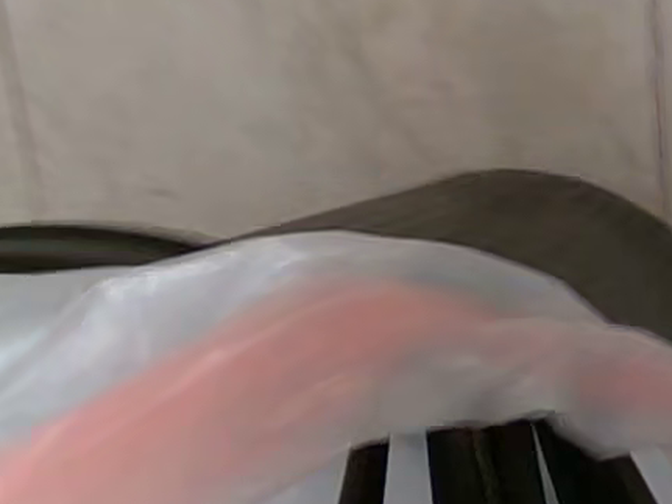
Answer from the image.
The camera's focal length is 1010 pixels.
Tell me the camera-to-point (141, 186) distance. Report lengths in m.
0.475
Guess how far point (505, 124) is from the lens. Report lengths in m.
0.392
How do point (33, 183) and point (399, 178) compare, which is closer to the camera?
point (399, 178)
